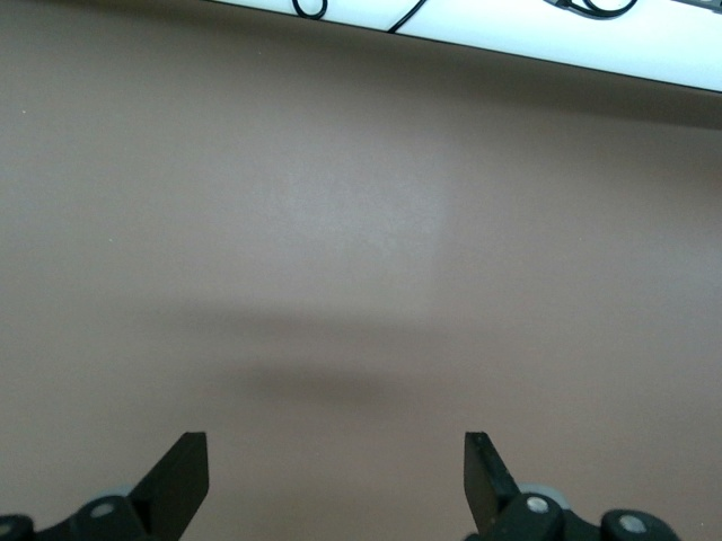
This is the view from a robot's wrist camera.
From pixel (x=525, y=248), how far is pixel (x=6, y=228)?
A: 61.5 centimetres B: 109.5 centimetres C: 347.1 centimetres D: 194.9 centimetres
A
From pixel (x=262, y=135), how far is pixel (x=119, y=344)?
A: 9.7 centimetres B: 5.5 centimetres C: 29.9 centimetres D: 17.0 centimetres
C
From pixel (x=436, y=326), how far is pixel (x=553, y=393)?
A: 32.2 centimetres B: 18.1 centimetres
B
Find the distance between pixel (x=553, y=393) and the camera.
A: 118.8 centimetres B: 56.4 centimetres
B
Let me know the depth of pixel (x=525, y=248).
A: 13.1 centimetres B: 26.9 centimetres C: 6.4 centimetres D: 55.2 centimetres
D
what depth is pixel (x=436, y=326) at
A: 54.5 centimetres B: 29.2 centimetres
A
Let me know the depth of pixel (x=327, y=443).
A: 53.9 centimetres B: 84.8 centimetres
A
Find the depth of pixel (x=262, y=135).
A: 51.6 centimetres B: 32.5 centimetres C: 20.5 centimetres D: 81.8 centimetres
A
